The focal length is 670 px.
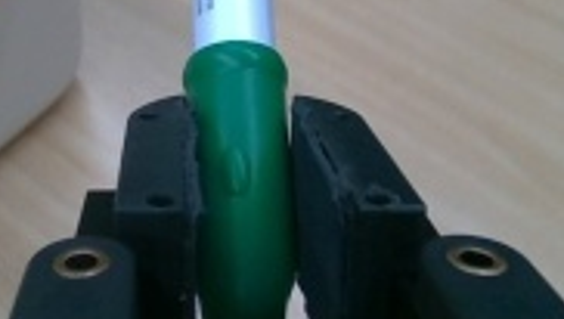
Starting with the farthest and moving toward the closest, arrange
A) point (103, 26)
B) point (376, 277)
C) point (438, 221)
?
point (103, 26) → point (438, 221) → point (376, 277)

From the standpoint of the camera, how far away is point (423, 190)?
0.28 meters

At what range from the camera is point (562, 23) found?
1.175 ft

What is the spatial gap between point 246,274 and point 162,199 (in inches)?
0.74

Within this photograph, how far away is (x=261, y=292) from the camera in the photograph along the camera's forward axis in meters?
0.09

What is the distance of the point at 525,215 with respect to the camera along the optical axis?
0.921 feet

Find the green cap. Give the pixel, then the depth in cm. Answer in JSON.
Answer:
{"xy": [240, 184], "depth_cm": 9.1}

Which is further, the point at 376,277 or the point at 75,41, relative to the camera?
the point at 75,41

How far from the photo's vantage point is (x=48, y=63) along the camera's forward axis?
237 millimetres

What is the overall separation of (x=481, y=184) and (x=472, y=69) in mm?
67

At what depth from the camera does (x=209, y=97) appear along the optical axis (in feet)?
0.32

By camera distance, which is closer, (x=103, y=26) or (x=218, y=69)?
(x=218, y=69)

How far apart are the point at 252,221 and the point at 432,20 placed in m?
0.28

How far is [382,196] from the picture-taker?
0.08 m

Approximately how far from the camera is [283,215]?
9.2 cm

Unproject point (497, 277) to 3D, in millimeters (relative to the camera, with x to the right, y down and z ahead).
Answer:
(21, 11, 70)

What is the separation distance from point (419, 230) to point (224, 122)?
3.1 cm

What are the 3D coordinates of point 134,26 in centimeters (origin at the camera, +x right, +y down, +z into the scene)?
(-7.0, -6.3, 30.8)
